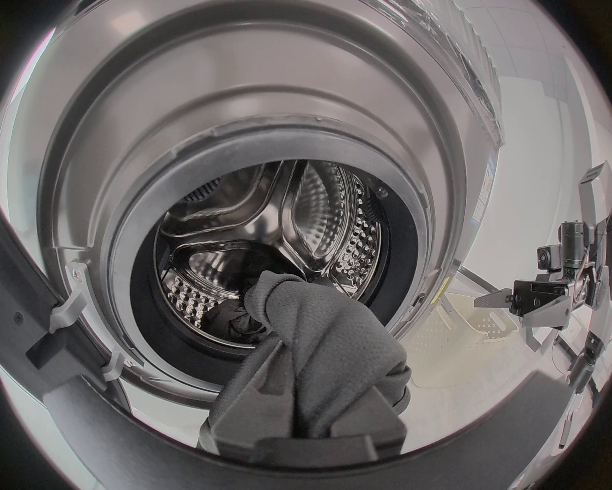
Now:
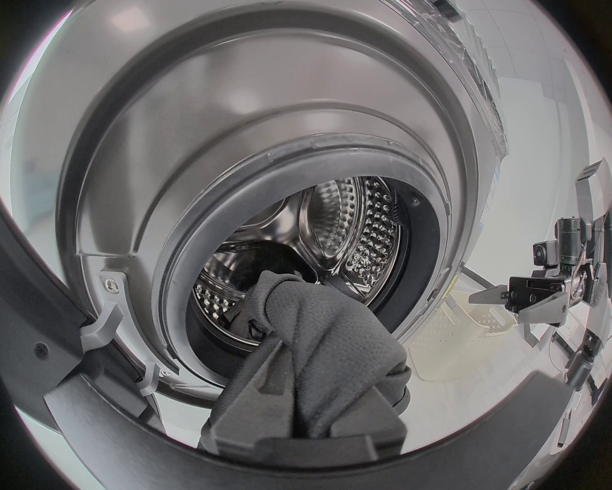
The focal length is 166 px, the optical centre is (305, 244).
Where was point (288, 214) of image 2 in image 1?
[274, 214]
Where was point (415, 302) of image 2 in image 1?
[397, 307]
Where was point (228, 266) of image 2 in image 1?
[216, 266]
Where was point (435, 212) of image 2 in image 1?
[407, 206]
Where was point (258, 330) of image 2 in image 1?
[236, 330]
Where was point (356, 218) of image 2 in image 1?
[347, 218]
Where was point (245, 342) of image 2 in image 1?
[219, 340]
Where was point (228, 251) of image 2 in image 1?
[216, 251]
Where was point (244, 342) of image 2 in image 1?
[218, 341]
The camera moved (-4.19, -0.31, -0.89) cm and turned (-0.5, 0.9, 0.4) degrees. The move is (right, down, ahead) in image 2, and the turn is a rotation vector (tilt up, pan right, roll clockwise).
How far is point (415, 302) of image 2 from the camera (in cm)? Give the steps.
Match in image 1: (397, 307)
Lens distortion: too large to triangulate
Estimated depth ≈ 21.7 cm
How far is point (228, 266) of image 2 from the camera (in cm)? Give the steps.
Match in image 1: (216, 266)
Lens distortion: too large to triangulate
Estimated depth ≈ 40.1 cm
